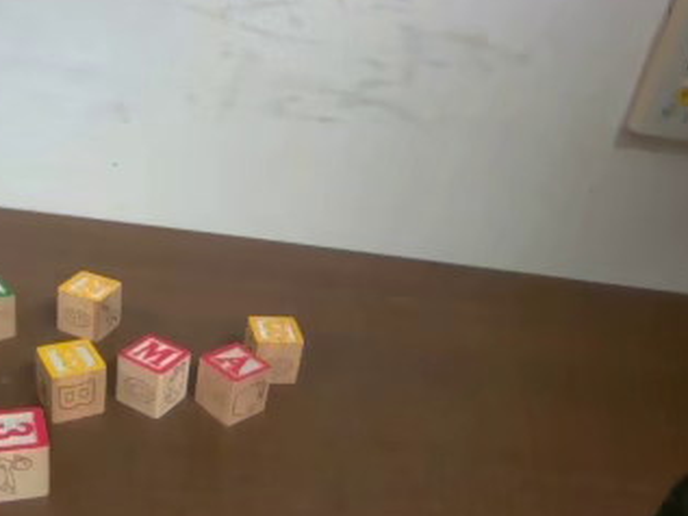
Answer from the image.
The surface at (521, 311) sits 61.0 centimeters from the camera.
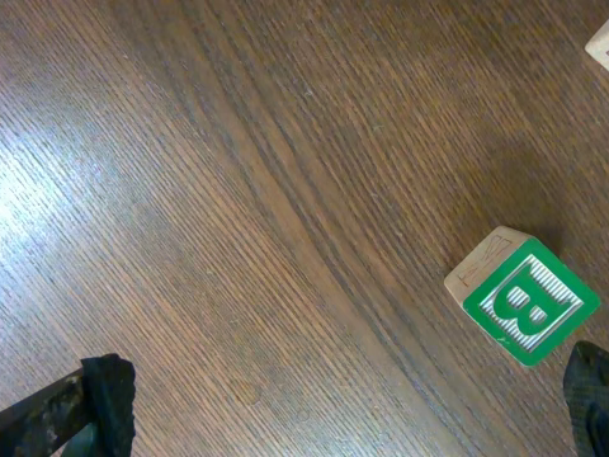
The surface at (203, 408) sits 17.2 centimeters from the camera.
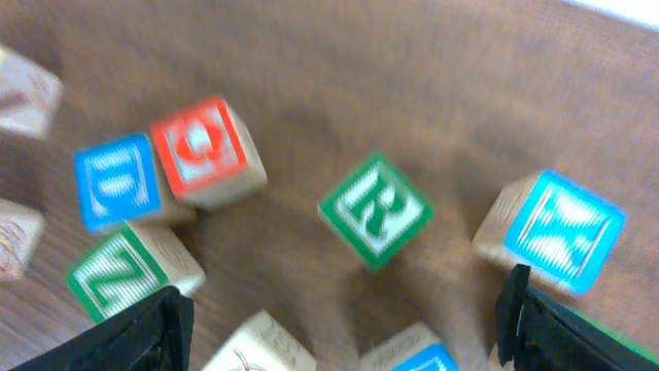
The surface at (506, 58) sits 15.4 centimeters from the camera.
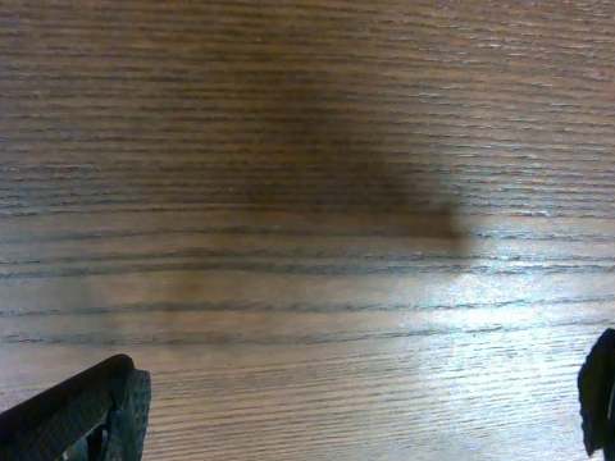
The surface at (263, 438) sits 12.5 centimeters from the camera.
